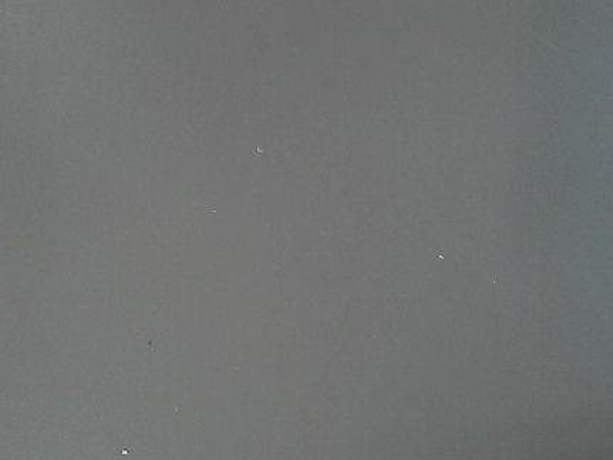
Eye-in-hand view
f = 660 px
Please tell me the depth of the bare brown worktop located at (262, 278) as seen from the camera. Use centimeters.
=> 36.0cm.
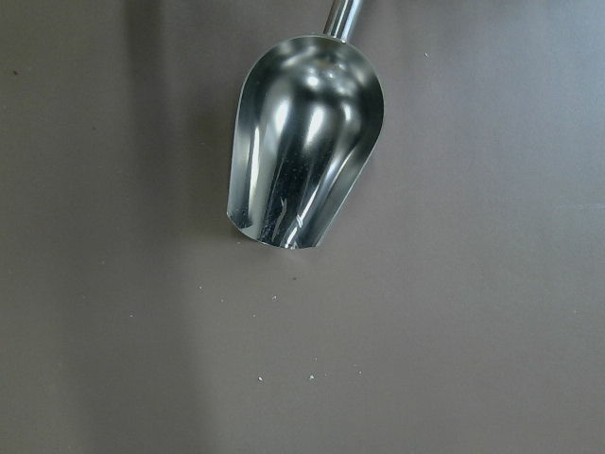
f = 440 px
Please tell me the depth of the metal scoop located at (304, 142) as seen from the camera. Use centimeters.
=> 30.3cm.
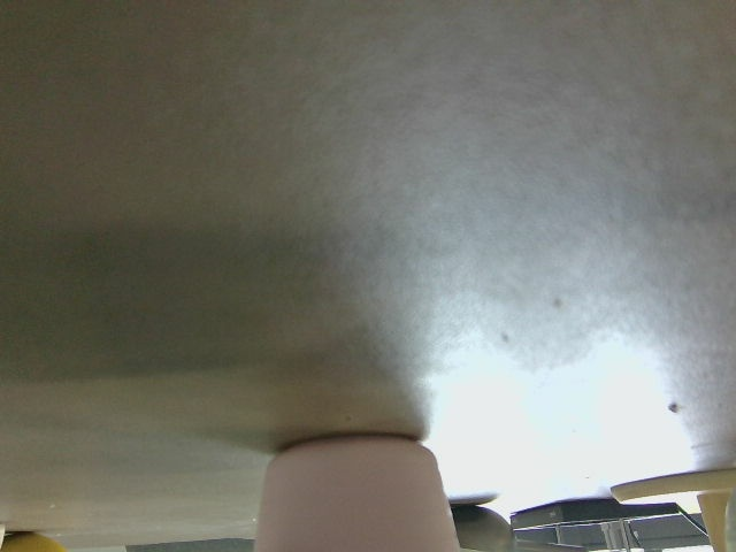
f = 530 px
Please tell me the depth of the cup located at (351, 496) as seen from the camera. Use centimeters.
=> 14.6cm.
